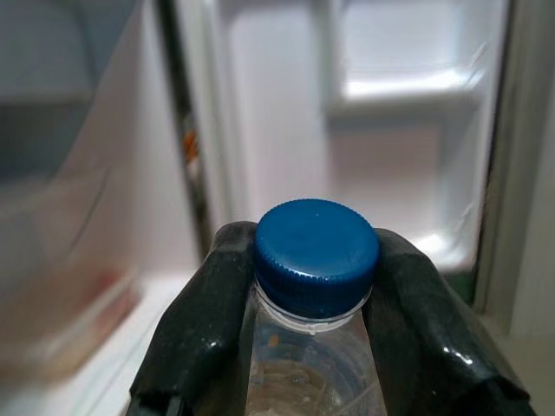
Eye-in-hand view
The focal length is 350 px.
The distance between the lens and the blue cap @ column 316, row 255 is 7.4 cm.
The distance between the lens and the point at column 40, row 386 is 36.1 cm.
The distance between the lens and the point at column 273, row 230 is 8.0 cm.
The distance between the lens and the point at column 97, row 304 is 40.8 cm.
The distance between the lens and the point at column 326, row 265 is 7.2 cm.
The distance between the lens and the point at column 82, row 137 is 47.8 cm.
